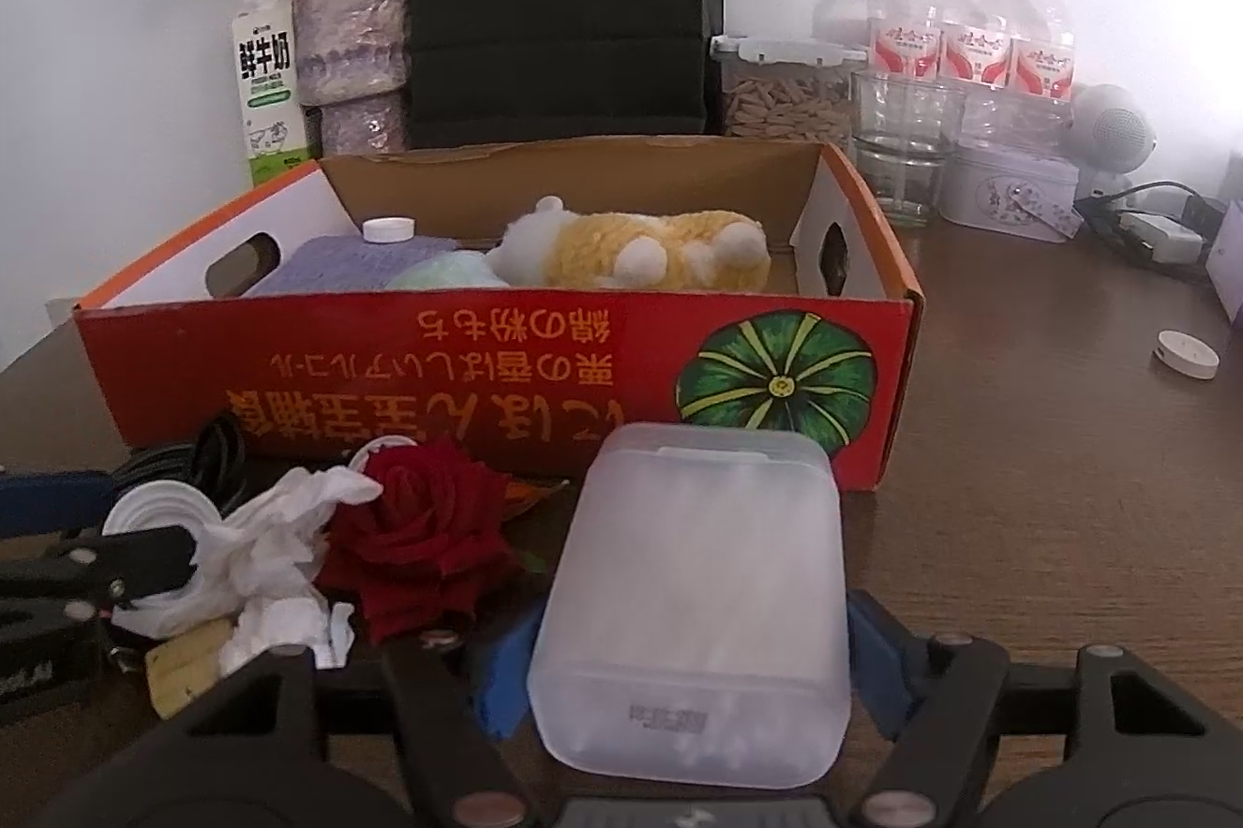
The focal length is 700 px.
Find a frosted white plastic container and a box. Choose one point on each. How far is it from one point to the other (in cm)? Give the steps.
Frosted white plastic container: at (693, 638), depth ~ 11.6 cm
Box: at (526, 376), depth ~ 20.8 cm
Offset in the image plane ~ 7.4 cm
Depth offset = 20.8 - 11.6 = 9.2 cm
Distance = sqrt(offset in the image plane**2 + depth offset**2) = sqrt(7.4**2 + 9.2**2) = 11.8 cm
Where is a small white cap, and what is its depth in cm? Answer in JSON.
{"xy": [1188, 354], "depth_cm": 31.1}
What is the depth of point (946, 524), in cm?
22.0
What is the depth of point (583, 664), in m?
0.111
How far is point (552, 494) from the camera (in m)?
0.224
